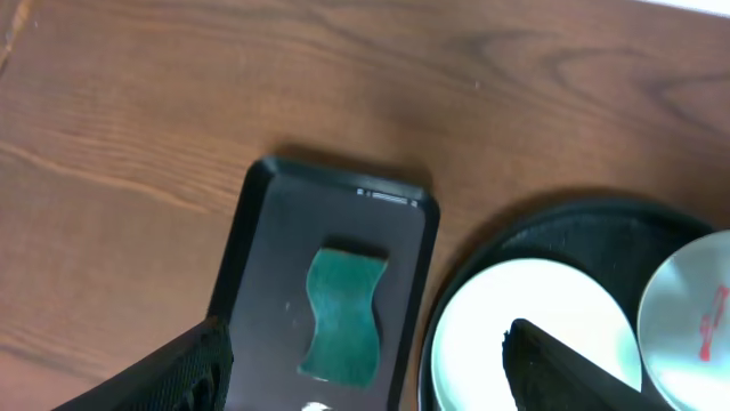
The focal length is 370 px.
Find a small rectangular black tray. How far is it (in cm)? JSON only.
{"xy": [310, 207], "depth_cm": 38.8}
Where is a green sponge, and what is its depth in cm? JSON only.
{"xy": [340, 361], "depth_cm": 33.4}
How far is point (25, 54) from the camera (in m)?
0.433
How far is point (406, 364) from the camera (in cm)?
35.3
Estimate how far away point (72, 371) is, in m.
0.372
